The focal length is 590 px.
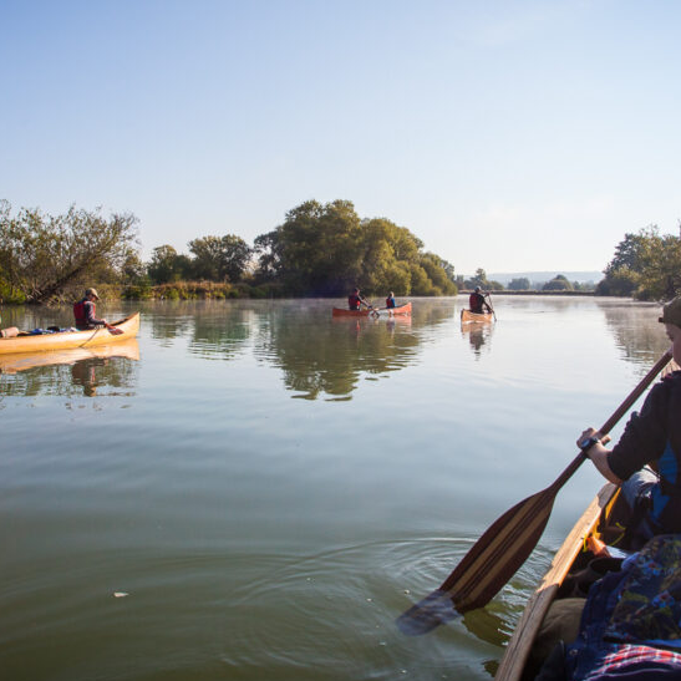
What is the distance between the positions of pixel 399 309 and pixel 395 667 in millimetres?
28892

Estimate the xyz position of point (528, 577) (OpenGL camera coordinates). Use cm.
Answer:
(121, -151, -387)

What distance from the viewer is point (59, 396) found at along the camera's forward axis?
967cm

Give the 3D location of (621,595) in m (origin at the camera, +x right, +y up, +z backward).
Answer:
(0.99, -0.90, -2.11)

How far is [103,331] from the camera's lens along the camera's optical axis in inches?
658

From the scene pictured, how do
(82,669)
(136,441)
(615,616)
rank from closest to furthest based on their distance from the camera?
(615,616) < (82,669) < (136,441)

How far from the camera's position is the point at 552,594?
2.70 meters

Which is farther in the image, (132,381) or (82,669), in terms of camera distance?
(132,381)

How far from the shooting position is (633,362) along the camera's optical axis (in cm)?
1349

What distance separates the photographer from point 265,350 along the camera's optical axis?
15772 millimetres

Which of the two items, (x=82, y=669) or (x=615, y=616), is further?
(x=82, y=669)

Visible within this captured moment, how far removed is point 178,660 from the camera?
3074 millimetres

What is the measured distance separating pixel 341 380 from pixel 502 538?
7614mm

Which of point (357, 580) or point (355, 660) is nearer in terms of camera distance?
point (355, 660)

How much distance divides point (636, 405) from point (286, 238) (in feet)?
217

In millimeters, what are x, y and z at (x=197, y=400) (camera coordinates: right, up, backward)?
(-2170, -897, -9185)

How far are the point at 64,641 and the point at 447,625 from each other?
2018 millimetres

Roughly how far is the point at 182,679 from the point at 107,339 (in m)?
15.1

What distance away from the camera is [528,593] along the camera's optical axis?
3669mm

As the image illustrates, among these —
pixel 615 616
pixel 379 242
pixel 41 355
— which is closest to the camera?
pixel 615 616

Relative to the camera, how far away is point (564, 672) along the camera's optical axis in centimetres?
210

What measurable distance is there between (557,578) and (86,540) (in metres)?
3.21

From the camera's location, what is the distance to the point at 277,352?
50.0 ft
